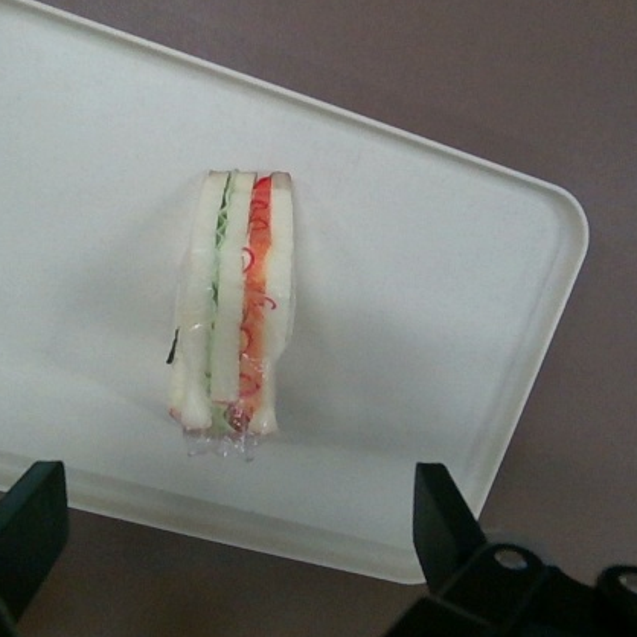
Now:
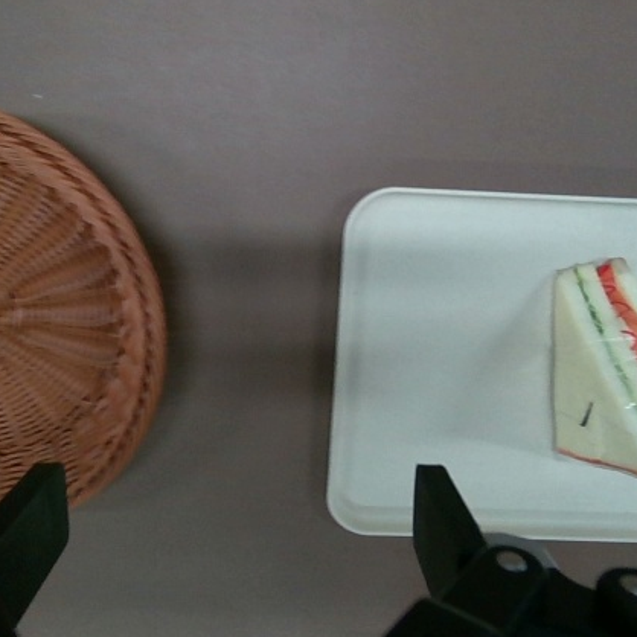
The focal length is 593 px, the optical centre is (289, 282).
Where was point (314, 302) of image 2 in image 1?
out of view
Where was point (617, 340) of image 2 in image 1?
[232, 257]
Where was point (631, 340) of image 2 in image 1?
[247, 260]
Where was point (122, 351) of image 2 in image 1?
out of view
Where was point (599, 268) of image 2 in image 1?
[258, 180]
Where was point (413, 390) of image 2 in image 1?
out of view
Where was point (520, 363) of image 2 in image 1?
[144, 282]
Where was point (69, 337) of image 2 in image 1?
out of view
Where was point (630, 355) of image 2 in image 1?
[237, 277]
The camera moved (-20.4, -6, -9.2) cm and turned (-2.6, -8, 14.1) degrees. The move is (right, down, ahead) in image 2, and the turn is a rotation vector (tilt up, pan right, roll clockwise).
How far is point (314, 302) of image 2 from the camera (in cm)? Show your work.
Match in image 1: out of view, so can't triangulate
Depth by eye ≈ 42.3 cm
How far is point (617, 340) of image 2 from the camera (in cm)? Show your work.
Match in image 1: (232, 257)
Lens distortion: small
Without the rotation = (232, 257) rotated by (2.6, 8, -14.1) degrees = (306, 235)
Disparity in x = 306 − 617 = -311 px
Pixels from centre = 306 − 289 = 17 px
Depth = (focal length × move right − pixels from centre × move ahead) ÷ disparity = (593 × (-20.4) − 17 × (-9.2)) ÷ (-311) = (-12097.2 − (-156.4)) ÷ (-311) = -11940.8 ÷ (-311) = 38.4 cm
